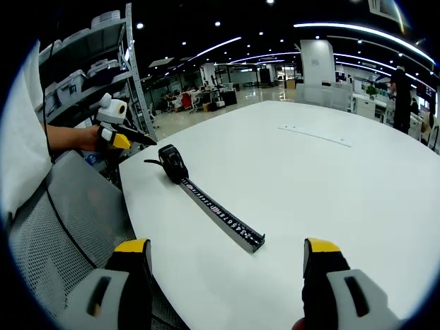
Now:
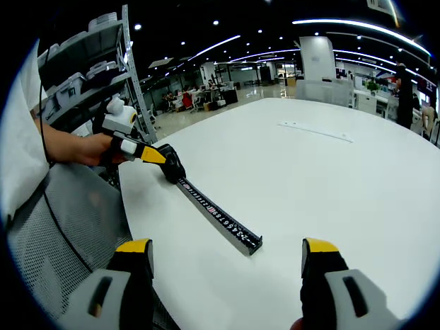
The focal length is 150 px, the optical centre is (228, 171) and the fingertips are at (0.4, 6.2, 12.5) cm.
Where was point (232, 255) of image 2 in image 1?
[234, 253]
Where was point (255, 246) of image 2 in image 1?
[258, 244]
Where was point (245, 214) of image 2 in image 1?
[247, 213]
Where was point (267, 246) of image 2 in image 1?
[270, 244]
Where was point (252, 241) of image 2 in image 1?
[255, 239]
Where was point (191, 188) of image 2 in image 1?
[194, 188]
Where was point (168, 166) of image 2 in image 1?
[172, 166]
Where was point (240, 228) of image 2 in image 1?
[243, 227]
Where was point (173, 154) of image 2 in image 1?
[177, 155]
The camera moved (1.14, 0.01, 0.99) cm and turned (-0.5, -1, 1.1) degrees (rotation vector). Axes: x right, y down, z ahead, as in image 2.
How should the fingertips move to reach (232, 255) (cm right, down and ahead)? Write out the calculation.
Same point in image 1: (234, 253)
Lens distortion: too large to triangulate
Depth by eye ≈ 18.1 cm
Right of the camera ≈ 0.6 cm
Down from the camera ≈ 11.5 cm
From the fingertips = (right, down, depth) - fingertips = (0.6, 11.5, 18.1) - (0.4, 6.2, 12.5) = (0.2, 5.3, 5.6) cm
Between the fingers? no
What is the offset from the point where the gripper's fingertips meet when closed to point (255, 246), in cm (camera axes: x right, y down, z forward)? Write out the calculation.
Same point in image 1: (258, 244)
Lens distortion: small
Without the rotation = (258, 244) rotated by (0.5, 1, -1.1) degrees = (262, 242)
Disparity in x = 262 - 255 = 7 px, too small to triangulate
Depth by eye ≈ 17.3 cm
Right of the camera ≈ 3.5 cm
Down from the camera ≈ 9.7 cm
From the fingertips = (right, down, depth) - fingertips = (3.5, 9.7, 17.3) - (0.4, 6.2, 12.5) = (3.1, 3.5, 4.8) cm
Between the fingers? no
